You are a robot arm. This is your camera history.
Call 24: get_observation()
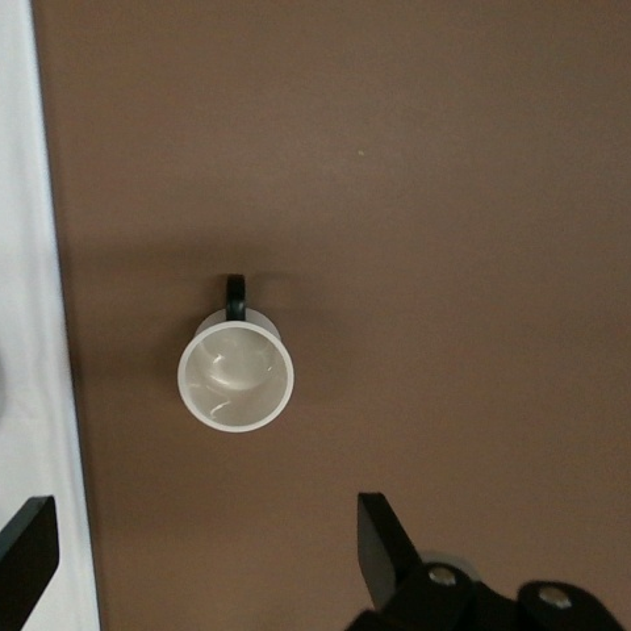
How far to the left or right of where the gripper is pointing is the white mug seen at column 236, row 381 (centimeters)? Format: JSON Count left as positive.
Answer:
{"left_cm": -0.9}
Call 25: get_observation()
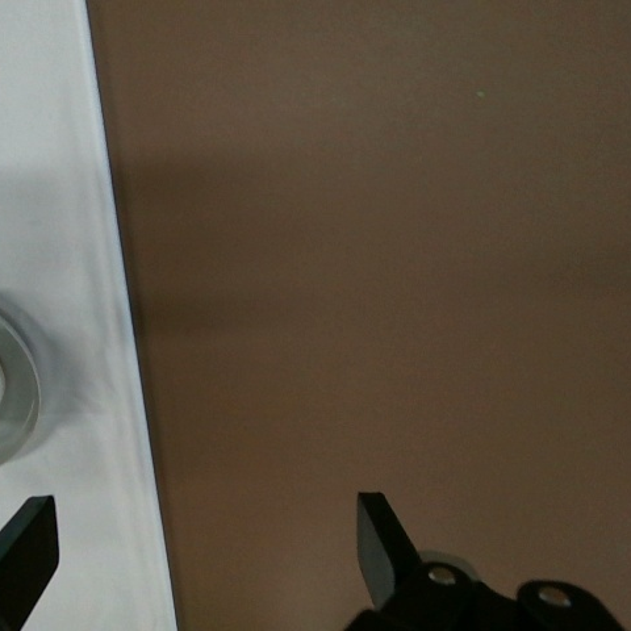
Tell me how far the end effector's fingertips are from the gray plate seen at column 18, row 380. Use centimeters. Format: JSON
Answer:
{"value_cm": 34.3}
